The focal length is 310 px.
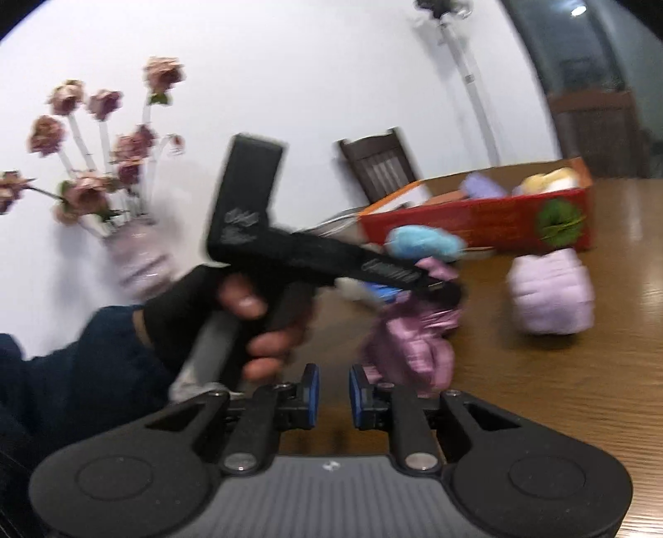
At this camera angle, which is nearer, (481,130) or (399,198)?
(399,198)

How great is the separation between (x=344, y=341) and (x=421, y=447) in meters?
0.237

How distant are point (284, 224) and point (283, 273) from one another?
2.443 ft

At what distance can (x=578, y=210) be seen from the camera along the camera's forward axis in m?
0.233

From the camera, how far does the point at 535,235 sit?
284 mm

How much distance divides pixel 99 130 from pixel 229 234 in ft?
2.353

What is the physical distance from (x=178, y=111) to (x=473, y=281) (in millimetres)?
808

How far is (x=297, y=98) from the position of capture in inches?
34.31

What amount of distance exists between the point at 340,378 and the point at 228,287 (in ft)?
0.408

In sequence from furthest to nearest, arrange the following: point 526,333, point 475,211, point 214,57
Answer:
point 214,57
point 475,211
point 526,333

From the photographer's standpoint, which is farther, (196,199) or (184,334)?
(196,199)

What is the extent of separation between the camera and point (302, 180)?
3.010 feet

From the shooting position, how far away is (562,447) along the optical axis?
1.98 inches

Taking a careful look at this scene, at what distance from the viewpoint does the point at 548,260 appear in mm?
205

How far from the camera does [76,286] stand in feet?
1.696

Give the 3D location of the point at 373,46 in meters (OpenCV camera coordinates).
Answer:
(0.200, -1.217, 1.100)

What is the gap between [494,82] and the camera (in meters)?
1.312

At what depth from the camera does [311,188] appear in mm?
945

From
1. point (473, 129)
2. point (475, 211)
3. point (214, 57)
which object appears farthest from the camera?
point (473, 129)

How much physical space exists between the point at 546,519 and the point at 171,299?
22.4cm

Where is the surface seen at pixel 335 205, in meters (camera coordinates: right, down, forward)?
(0.012, -0.317, 1.016)

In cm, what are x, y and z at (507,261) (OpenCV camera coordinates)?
(19.7, -4.2, 30.5)
